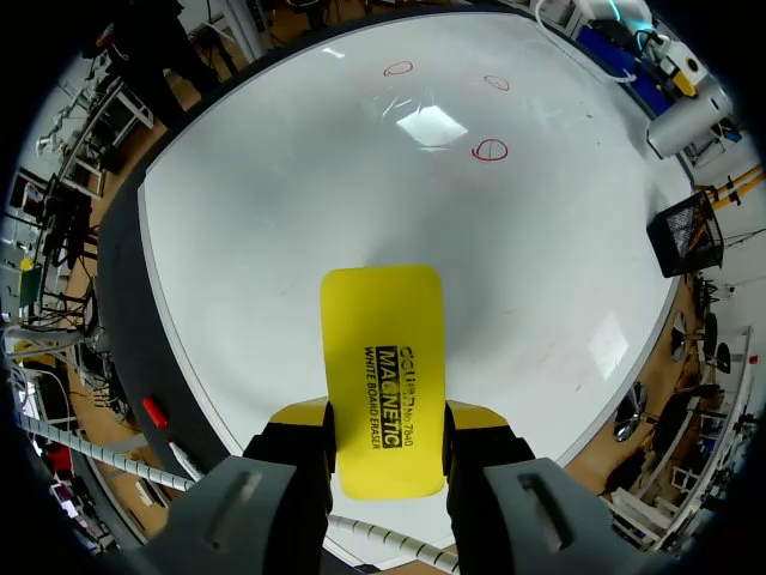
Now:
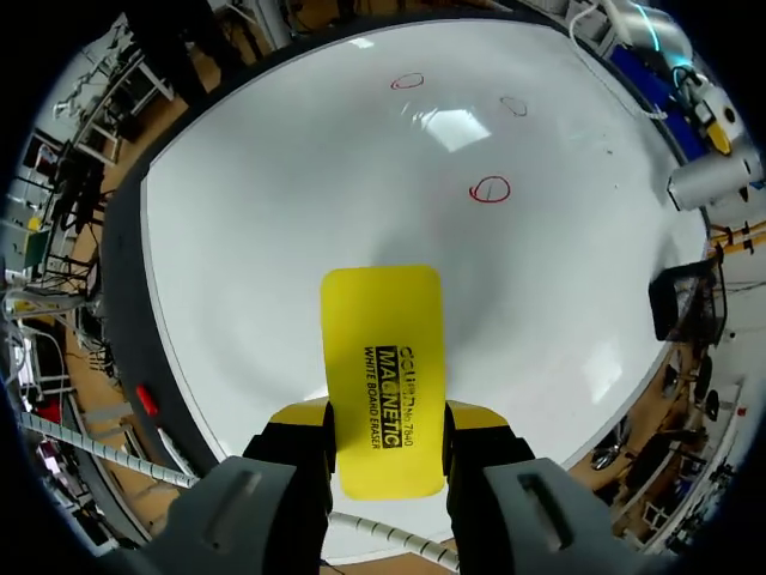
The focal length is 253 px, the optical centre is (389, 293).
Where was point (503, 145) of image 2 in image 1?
[493, 113]
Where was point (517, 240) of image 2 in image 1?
[522, 189]
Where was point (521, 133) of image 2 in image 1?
[506, 103]
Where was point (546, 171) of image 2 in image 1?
[535, 133]
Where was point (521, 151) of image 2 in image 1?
[510, 117]
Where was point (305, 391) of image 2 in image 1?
hidden
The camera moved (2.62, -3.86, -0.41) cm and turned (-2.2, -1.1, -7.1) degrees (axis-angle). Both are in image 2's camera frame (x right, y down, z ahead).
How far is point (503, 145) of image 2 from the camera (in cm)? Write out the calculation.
In image 1: (493, 113)
Lens distortion: too large to triangulate
Depth: about 19.0 cm
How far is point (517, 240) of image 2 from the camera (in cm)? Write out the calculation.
In image 1: (522, 189)
Lens distortion: too large to triangulate
Depth: about 18.1 cm
